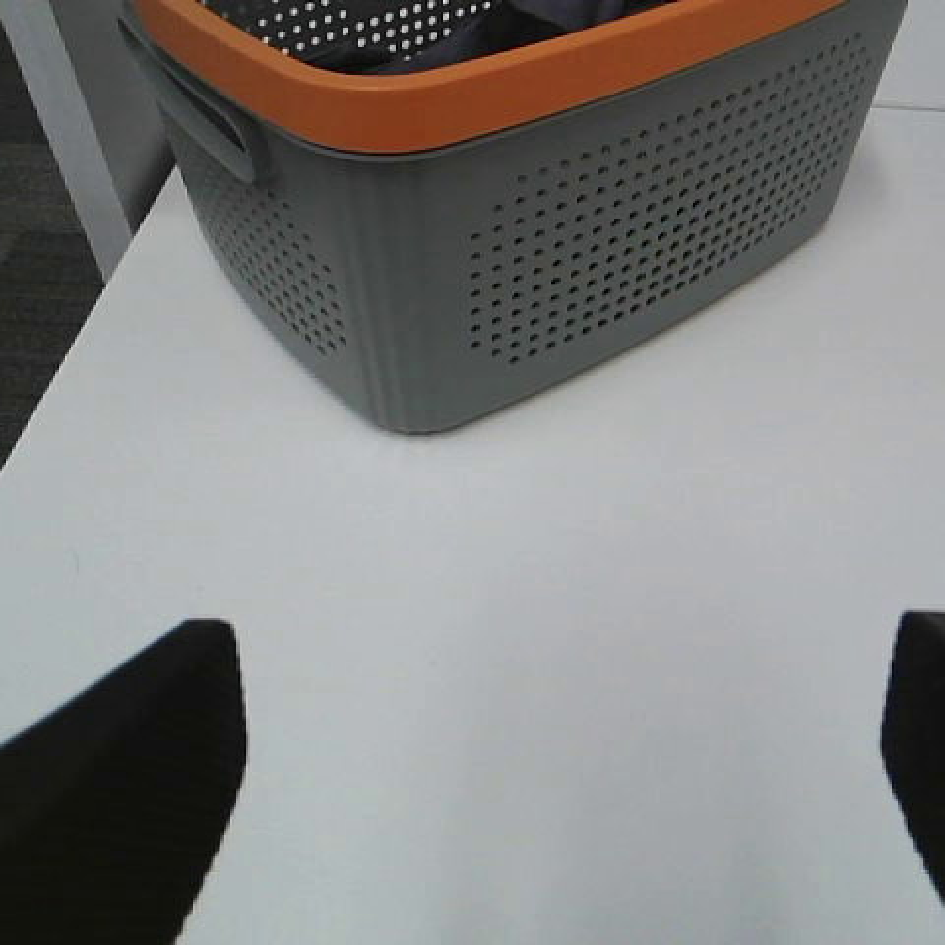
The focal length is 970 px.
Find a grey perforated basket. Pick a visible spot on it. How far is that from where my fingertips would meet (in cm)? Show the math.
Where the fingertips would meet: pixel (562, 685), depth ≈ 12.1 cm
Grey perforated basket: pixel (589, 217), depth ≈ 41.9 cm
Forward = object depth - fingertip depth = 41.9 - 12.1 = 29.8 cm
Right of the fingertips ≈ 1.2 cm
Down from the fingertips ≈ -12.3 cm
Total distance = sqrt(forward^2 + right^2 + down^2) = sqrt(29.8^2 + 1.2^2 + (-12.3)^2) = 32.3 cm
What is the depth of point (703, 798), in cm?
36.2
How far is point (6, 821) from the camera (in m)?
0.075
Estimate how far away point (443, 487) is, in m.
0.454
